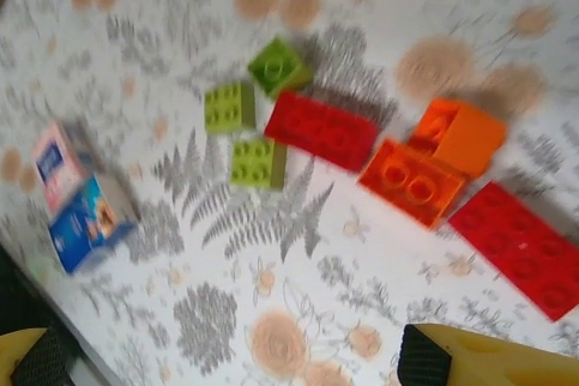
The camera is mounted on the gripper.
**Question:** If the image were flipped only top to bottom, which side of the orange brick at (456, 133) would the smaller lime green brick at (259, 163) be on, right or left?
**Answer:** left

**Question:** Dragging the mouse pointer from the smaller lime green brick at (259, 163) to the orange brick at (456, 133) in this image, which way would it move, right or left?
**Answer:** right

